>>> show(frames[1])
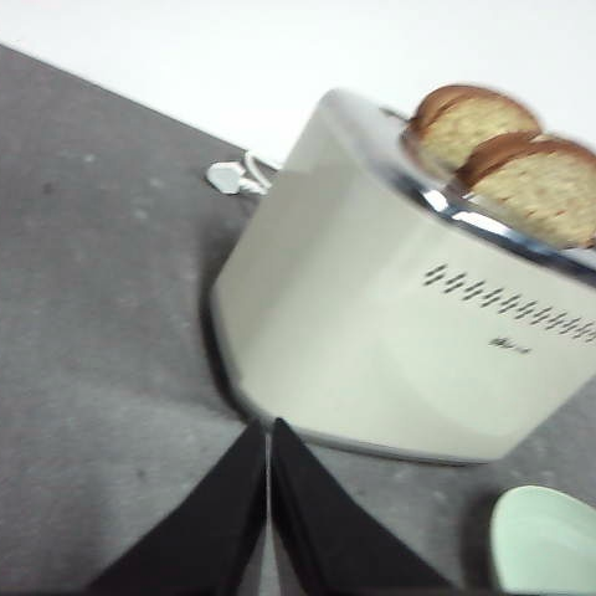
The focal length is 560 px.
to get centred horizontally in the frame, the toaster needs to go left.
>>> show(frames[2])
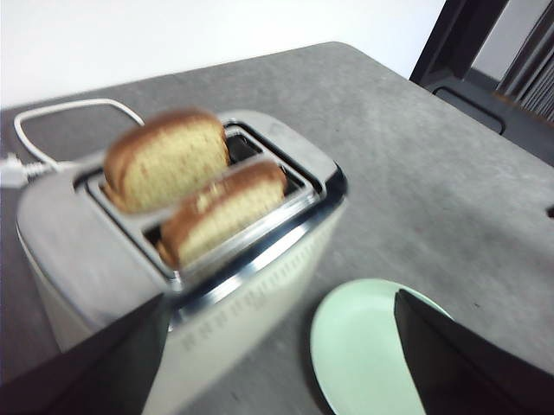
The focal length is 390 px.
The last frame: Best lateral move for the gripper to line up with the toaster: left.
